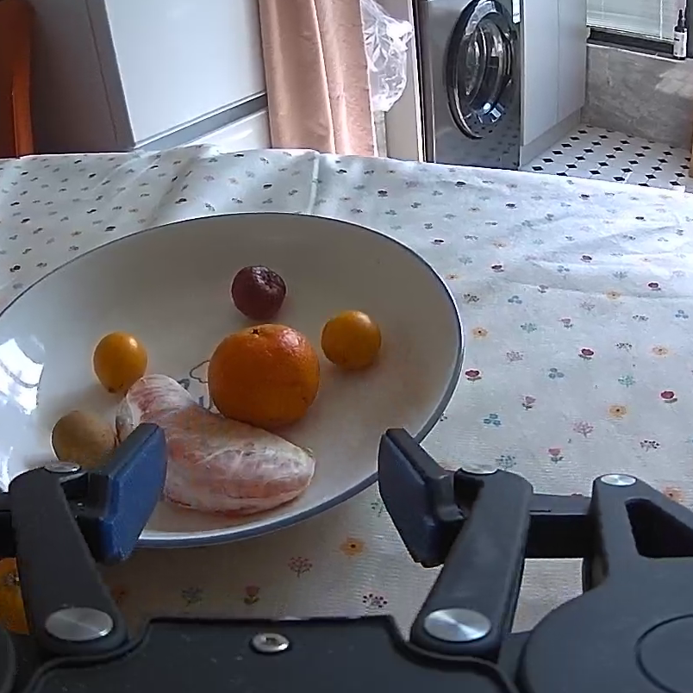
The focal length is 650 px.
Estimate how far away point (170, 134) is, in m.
1.103
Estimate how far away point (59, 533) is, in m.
0.073
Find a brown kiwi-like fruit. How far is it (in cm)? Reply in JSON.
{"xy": [84, 438], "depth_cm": 22.5}
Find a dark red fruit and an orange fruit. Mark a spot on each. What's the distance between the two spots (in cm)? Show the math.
Dark red fruit: pixel (258, 291), depth ≈ 30.4 cm
Orange fruit: pixel (3, 596), depth ≈ 15.8 cm
Difference across the image ≈ 11.2 cm
Depth difference = 30.4 - 15.8 = 14.6 cm
Distance = sqrt(difference across the image^2 + depth difference^2) = sqrt(11.2^2 + 14.6^2) = 18.4 cm
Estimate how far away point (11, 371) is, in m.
0.267
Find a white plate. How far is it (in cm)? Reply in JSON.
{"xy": [407, 268], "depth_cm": 28.1}
